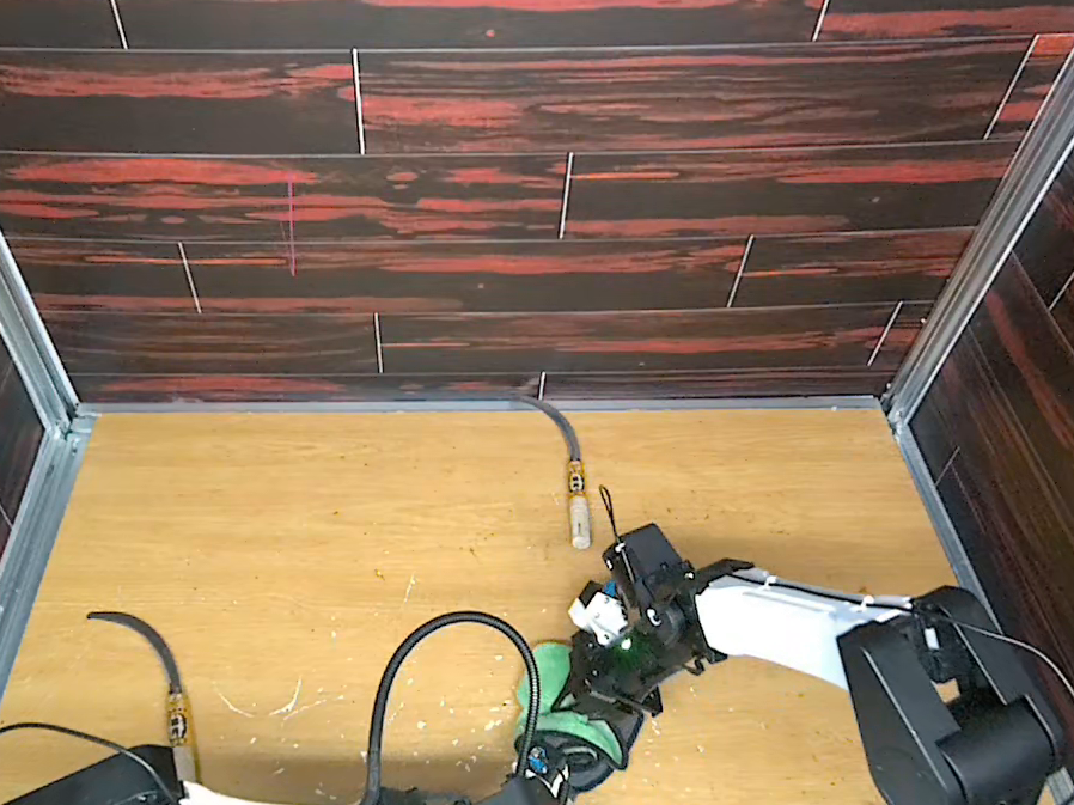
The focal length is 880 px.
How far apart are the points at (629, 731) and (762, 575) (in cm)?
29.5
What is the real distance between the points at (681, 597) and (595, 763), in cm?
24.2
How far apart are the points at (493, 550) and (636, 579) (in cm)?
29.3
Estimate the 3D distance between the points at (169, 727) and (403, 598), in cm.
29.2
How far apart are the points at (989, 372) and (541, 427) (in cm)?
55.2
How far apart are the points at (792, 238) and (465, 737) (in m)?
0.695
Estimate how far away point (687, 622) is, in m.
0.731
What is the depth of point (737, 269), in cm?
107.5
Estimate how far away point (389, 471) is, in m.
1.162
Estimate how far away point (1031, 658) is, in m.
0.997
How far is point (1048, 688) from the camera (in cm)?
96.7
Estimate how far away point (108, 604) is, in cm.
102.7
